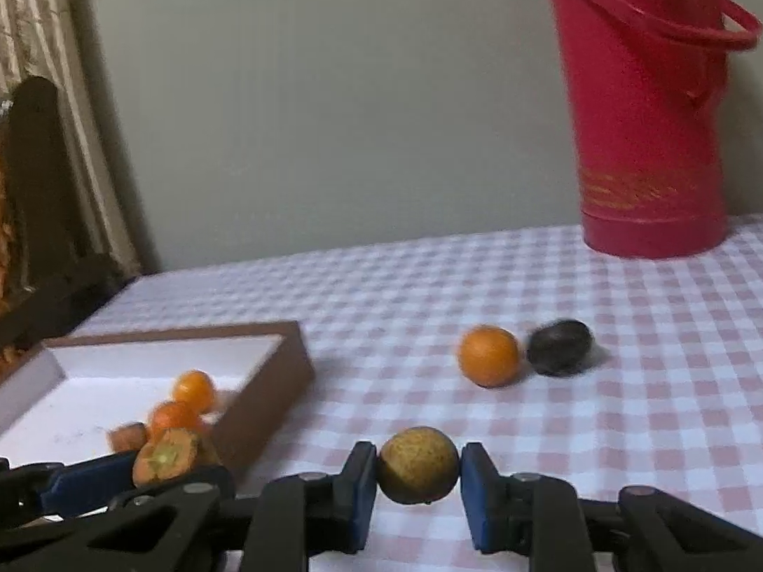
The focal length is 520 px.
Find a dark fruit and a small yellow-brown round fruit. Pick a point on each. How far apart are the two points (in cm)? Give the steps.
Dark fruit: at (558, 350), depth ≈ 29.0 cm
Small yellow-brown round fruit: at (417, 461), depth ≈ 13.3 cm
Offset in the image plane ≈ 8.2 cm
Depth offset = 29.0 - 13.3 = 15.7 cm
Straight-line distance = √(offset in the image plane² + depth offset²) = √(8.2² + 15.7²) = 17.7 cm
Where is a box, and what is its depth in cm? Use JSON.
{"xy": [55, 410], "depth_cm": 39.7}
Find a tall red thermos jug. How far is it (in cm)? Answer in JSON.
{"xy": [628, 125], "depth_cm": 39.6}
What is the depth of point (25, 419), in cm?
39.0
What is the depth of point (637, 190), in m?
0.417
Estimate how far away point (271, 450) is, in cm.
30.0
